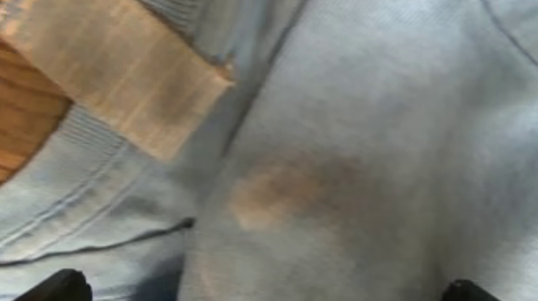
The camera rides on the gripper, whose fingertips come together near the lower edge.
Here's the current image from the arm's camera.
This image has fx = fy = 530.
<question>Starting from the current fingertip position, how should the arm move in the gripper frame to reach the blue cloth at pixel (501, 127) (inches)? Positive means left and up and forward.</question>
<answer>-1.9, +0.9, +0.8</answer>
